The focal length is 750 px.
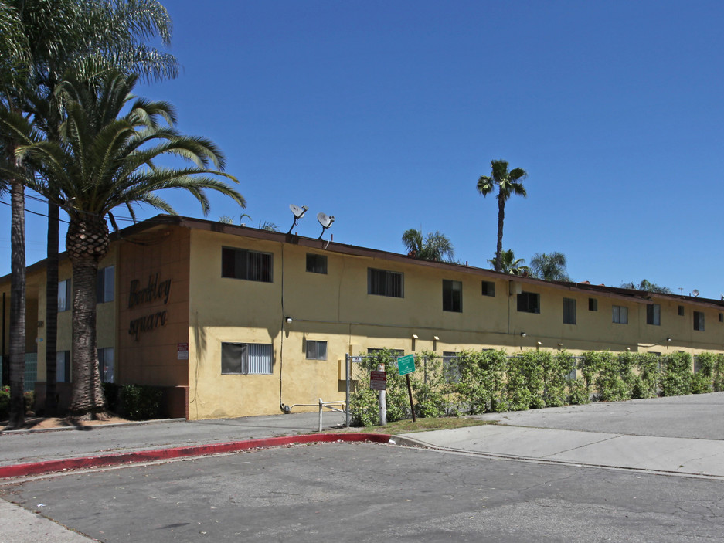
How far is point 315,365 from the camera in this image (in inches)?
902

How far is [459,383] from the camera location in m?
18.3

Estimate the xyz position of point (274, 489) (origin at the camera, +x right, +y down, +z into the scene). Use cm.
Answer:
(-112, 280, 962)

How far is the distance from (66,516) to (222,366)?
41.8 feet

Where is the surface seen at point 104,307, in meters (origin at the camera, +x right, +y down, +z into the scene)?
(-8.53, 1.21, 24.79)

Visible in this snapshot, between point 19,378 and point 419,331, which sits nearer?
point 19,378

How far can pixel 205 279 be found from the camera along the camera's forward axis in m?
20.5

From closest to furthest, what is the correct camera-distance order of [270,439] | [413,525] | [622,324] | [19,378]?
[413,525] → [270,439] → [19,378] → [622,324]

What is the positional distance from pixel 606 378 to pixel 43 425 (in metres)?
16.5

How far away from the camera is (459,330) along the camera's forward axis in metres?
27.6

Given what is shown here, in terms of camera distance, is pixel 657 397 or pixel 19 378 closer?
pixel 19 378

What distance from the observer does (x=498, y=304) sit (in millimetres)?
29192

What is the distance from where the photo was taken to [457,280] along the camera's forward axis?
91.0ft

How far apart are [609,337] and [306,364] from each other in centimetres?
1789

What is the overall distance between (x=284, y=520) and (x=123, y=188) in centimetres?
1375

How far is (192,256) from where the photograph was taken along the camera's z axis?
20277 mm

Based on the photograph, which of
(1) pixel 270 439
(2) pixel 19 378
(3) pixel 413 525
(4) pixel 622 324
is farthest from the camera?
(4) pixel 622 324

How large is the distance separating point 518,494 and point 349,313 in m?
15.3

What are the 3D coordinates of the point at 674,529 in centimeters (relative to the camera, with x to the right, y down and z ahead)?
(295, 244, 707)

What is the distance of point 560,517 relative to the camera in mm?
7685

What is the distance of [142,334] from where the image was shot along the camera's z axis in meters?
22.4

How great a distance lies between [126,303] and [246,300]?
15.4 feet

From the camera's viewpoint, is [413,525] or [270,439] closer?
[413,525]
